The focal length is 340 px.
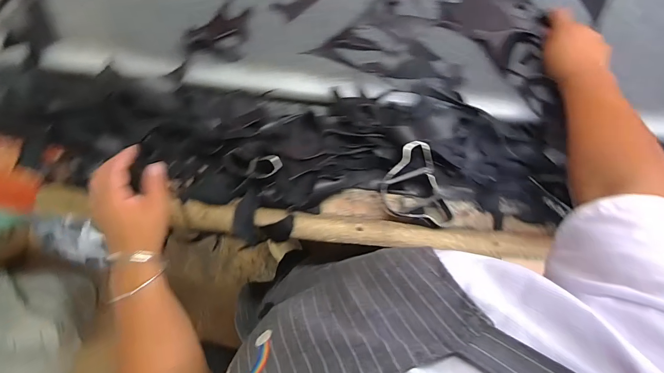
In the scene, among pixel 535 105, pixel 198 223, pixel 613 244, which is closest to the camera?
pixel 613 244

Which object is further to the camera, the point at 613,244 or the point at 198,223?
the point at 198,223

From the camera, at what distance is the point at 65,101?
1.746 feet

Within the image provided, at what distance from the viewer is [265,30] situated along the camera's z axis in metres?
0.538

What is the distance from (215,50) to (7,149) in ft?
1.209

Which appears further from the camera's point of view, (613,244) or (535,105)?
(535,105)

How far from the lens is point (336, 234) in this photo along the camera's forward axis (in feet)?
1.609

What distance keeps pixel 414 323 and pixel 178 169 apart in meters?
0.441

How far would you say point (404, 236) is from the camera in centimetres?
48.7

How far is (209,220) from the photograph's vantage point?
1.598 feet

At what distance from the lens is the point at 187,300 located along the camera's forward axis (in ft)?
4.339

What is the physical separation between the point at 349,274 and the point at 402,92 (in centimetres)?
32.9

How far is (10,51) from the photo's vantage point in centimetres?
53.1

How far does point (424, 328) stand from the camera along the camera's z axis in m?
0.244

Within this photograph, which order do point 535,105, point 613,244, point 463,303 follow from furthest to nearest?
point 535,105, point 613,244, point 463,303

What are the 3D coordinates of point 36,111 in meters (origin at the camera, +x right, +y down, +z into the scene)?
(-0.473, -0.120, 0.537)

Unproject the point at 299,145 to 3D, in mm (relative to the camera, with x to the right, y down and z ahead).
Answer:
(-52, -65, 532)

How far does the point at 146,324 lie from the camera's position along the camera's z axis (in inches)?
14.69

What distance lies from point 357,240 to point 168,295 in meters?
0.254

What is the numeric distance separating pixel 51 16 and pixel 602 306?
2.611 ft

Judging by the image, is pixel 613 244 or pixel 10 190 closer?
pixel 613 244

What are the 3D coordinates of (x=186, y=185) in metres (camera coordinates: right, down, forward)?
(-0.232, -0.002, 0.535)

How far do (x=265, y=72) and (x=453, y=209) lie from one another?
375 millimetres
